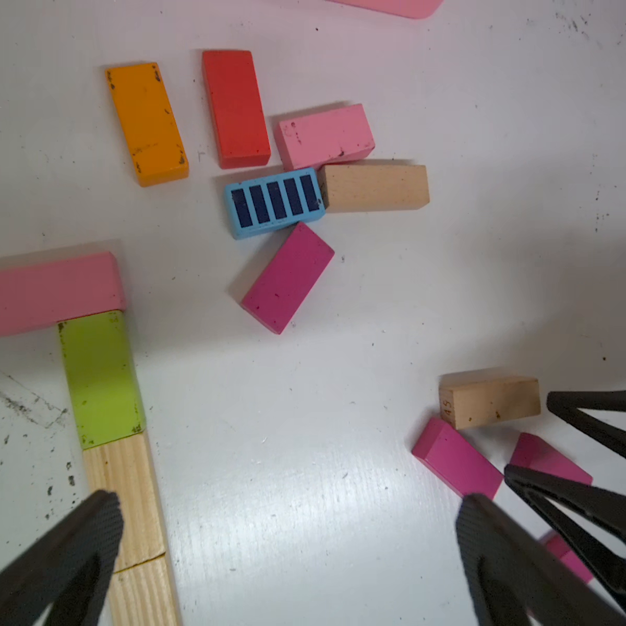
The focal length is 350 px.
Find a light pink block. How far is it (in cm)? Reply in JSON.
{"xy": [37, 296], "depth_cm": 16.9}
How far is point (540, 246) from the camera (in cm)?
27.4
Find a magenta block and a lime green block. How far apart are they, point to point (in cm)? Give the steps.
Magenta block: at (444, 450), depth ~ 22.4 cm
Lime green block: at (99, 368), depth ~ 17.4 cm
Offset across the image ~ 20.2 cm
Depth offset = 22.4 - 17.4 = 5.0 cm
Straight-line distance = sqrt(offset across the image**2 + depth offset**2) = sqrt(20.2**2 + 5.0**2) = 20.8 cm
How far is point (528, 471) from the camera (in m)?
0.215
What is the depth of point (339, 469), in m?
0.219
